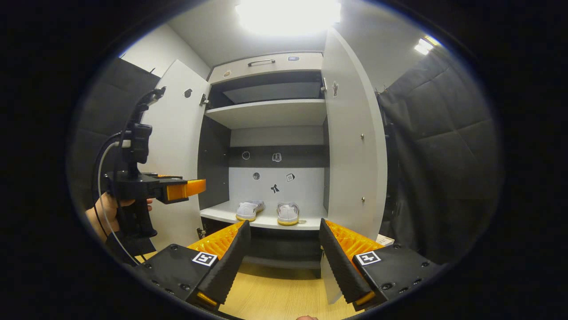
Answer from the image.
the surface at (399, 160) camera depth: 0.808 meters.
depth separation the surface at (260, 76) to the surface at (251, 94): 0.137 meters.
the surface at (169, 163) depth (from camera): 0.315 meters.
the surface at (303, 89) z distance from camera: 0.565 meters.
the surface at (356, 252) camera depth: 0.076 meters.
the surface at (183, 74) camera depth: 0.291 meters.
